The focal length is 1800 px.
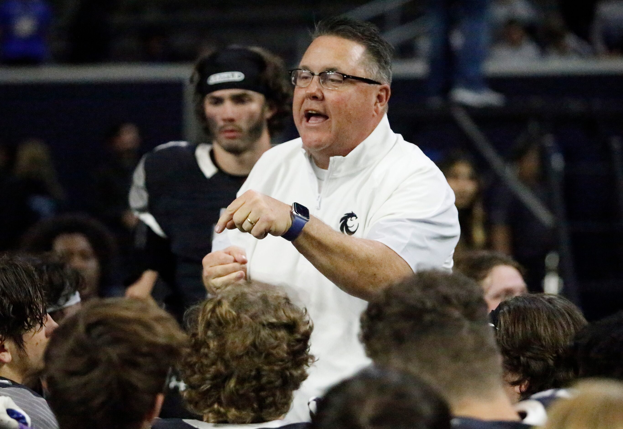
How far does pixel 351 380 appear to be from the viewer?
3404mm

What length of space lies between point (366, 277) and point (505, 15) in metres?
15.7

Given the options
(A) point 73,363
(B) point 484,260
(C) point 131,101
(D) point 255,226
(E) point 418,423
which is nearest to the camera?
(E) point 418,423

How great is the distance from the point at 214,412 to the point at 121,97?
14.8m

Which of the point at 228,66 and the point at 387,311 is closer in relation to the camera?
the point at 387,311

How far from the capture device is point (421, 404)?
3318mm

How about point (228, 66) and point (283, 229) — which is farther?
point (228, 66)

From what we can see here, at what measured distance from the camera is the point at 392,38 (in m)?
20.2

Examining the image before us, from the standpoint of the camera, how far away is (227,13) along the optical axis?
24.6m

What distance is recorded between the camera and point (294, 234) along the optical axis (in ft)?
17.2

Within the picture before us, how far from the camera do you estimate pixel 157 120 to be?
1867 centimetres

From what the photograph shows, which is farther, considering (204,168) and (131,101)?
(131,101)

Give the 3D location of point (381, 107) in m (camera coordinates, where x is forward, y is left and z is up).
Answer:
(6.25, -0.24, 0.37)

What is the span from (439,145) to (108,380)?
1357 cm

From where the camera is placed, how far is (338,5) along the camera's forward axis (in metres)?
23.2

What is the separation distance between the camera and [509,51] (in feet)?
63.9

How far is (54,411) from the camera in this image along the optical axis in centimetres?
409

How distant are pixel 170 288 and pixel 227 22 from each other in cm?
1585

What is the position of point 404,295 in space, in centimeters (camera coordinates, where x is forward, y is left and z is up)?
(410, -21, -18)

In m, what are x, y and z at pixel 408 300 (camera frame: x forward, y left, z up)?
(4.06, -0.22, -0.19)

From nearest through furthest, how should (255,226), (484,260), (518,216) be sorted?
(255,226) < (484,260) < (518,216)

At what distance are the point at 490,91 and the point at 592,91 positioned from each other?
4.22 feet

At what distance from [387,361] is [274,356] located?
62 cm
